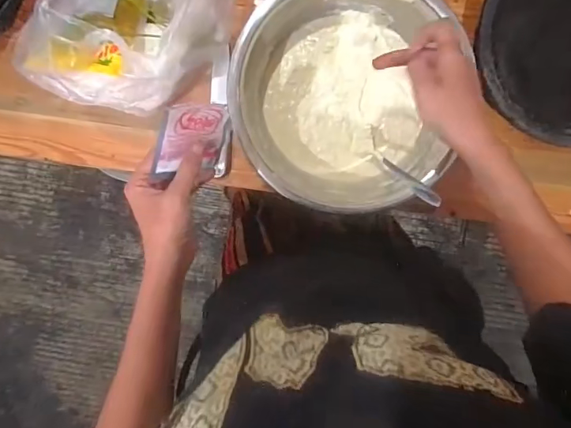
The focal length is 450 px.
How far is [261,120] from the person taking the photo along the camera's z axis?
1.885 feet

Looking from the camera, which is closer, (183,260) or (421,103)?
(421,103)

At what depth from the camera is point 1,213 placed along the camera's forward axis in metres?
1.525

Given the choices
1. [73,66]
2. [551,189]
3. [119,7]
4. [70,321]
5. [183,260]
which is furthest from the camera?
[70,321]

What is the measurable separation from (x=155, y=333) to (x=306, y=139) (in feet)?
0.981

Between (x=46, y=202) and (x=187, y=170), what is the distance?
124.0cm

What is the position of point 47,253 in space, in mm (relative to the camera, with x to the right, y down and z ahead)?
(-784, 126, 1526)

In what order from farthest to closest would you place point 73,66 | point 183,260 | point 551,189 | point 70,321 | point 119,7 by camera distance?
point 70,321 → point 551,189 → point 119,7 → point 73,66 → point 183,260

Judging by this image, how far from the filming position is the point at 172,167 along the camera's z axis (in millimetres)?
443

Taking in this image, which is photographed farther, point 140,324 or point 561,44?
point 561,44

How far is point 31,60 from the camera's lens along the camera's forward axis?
18.46 inches

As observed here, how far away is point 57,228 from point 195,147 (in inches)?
49.81

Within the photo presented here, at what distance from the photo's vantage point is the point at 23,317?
1.583 m

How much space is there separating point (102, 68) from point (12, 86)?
0.768ft

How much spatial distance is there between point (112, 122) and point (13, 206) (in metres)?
1.109

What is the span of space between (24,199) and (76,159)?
39.61 inches

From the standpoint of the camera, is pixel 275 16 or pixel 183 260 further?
pixel 275 16

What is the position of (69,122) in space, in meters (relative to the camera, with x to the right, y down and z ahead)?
(-0.301, -0.129, 0.632)

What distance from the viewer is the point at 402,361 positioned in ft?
0.800

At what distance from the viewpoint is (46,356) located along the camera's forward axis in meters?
1.593

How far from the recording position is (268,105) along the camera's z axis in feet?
1.899

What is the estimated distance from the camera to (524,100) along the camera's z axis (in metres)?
0.559

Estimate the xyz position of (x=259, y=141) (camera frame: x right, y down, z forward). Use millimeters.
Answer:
(-32, -90, 553)
